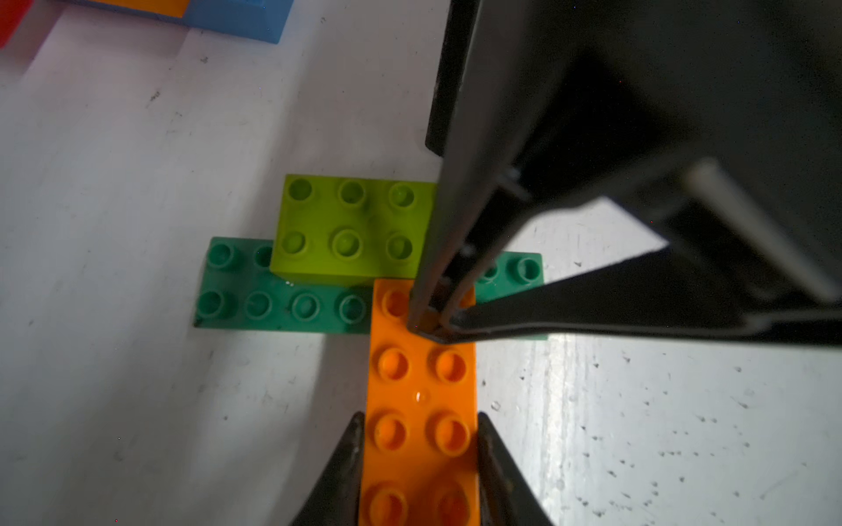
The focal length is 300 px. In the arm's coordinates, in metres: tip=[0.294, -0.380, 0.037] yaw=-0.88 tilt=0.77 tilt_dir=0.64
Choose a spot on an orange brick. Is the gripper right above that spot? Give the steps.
Orange brick: at (421, 365)
Where the gripper would land: (419, 424)
Error right in the image ~ 0.000 m
Error up in the image ~ 0.017 m
Image right, in the arm's axes = (cos(yaw), sin(yaw)) = (cos(-0.88), sin(-0.88)) = (0.637, -0.771)
Image up, in the arm's axes = (-sin(yaw), cos(yaw)) = (0.771, 0.637)
Move = error right * image right + error up * image up = 0.000 * (0.637, -0.771) + 0.017 * (0.771, 0.637) = (0.013, 0.011) m
Target = tip + move = (0.294, -0.380) + (0.013, 0.011) = (0.307, -0.369) m
Length of the move = sqrt(0.013**2 + 0.011**2) = 0.017 m
Lined up (within 0.02 m)? 0.017 < 0.02, so yes
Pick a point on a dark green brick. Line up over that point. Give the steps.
Dark green brick: at (283, 309)
Where the gripper would land: (419, 424)
Error right in the image ~ -0.049 m
Error up in the image ~ 0.035 m
Image right, in the arm's axes = (cos(yaw), sin(yaw)) = (cos(-0.88), sin(-0.88)) = (0.637, -0.771)
Image up, in the arm's axes = (-sin(yaw), cos(yaw)) = (0.771, 0.637)
Move = error right * image right + error up * image up = -0.049 * (0.637, -0.771) + 0.035 * (0.771, 0.637) = (-0.004, 0.060) m
Target = tip + move = (0.294, -0.380) + (-0.004, 0.060) = (0.290, -0.320) m
Length of the move = sqrt((-0.004)**2 + 0.060**2) = 0.060 m
Lined up before the move (within 0.02 m)? 0.060 >= 0.02, so no
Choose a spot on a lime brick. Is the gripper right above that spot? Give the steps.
Lime brick: at (346, 222)
Where the gripper would land: (419, 424)
Error right in the image ~ -0.024 m
Error up in the image ~ 0.059 m
Image right, in the arm's axes = (cos(yaw), sin(yaw)) = (cos(-0.88), sin(-0.88)) = (0.637, -0.771)
Image up, in the arm's axes = (-sin(yaw), cos(yaw)) = (0.771, 0.637)
Move = error right * image right + error up * image up = -0.024 * (0.637, -0.771) + 0.059 * (0.771, 0.637) = (0.030, 0.056) m
Target = tip + move = (0.294, -0.380) + (0.030, 0.056) = (0.324, -0.324) m
Length of the move = sqrt(0.030**2 + 0.056**2) = 0.064 m
Lined up (within 0.02 m)? 0.064 >= 0.02, so no
